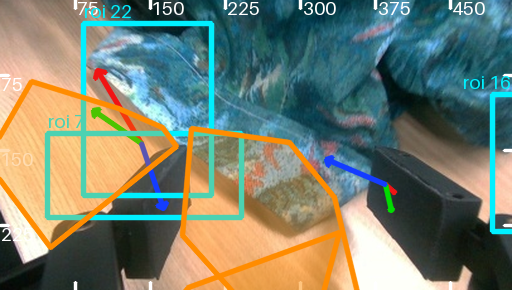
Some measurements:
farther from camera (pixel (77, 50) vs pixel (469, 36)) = pixel (77, 50)
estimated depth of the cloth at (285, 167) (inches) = 4.6
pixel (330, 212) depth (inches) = 4.5
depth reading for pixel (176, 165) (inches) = 3.2
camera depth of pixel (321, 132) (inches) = 5.0
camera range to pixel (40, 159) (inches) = 5.0
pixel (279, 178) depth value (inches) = 4.6
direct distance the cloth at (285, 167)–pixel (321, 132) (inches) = 1.0
